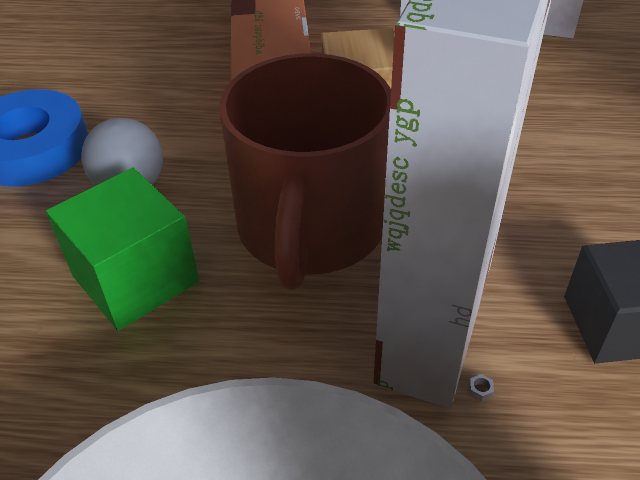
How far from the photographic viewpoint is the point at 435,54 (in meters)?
0.19

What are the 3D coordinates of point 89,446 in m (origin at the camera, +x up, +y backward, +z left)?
(-0.069, -0.237, 0.077)

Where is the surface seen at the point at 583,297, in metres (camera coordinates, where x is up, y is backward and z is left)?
(-0.026, -0.319, -0.118)

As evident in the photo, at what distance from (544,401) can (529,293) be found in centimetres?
5.9

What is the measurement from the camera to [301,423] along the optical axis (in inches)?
10.11

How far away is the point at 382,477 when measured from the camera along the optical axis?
0.25m

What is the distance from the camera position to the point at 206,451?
10.16 inches

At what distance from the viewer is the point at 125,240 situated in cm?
31.1

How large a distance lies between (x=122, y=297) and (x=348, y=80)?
0.498 ft

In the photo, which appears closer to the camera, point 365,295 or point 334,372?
point 334,372

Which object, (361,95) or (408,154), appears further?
(361,95)

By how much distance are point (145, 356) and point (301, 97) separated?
0.500ft

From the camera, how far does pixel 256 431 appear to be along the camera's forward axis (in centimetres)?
25.9

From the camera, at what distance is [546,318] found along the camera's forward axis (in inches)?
13.14

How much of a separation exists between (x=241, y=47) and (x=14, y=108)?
0.460 ft

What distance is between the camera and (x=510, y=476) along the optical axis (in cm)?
28.1

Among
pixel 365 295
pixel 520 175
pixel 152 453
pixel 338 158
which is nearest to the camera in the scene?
pixel 152 453
